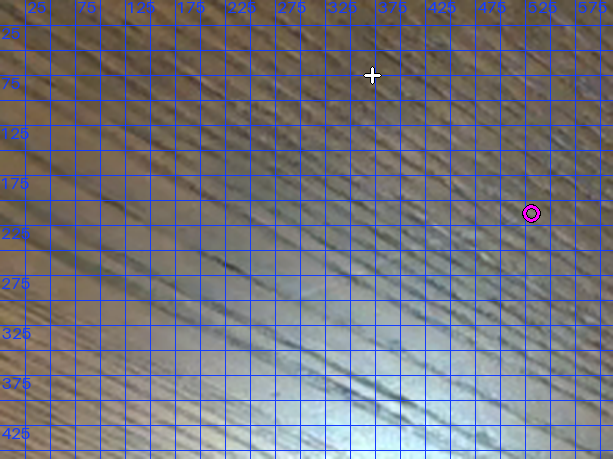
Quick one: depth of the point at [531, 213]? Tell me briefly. Roughly 13.5 cm.
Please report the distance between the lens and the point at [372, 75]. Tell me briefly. 12.1 cm from the camera.
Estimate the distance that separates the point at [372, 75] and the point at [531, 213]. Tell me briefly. Around 3.4 cm, point to point.
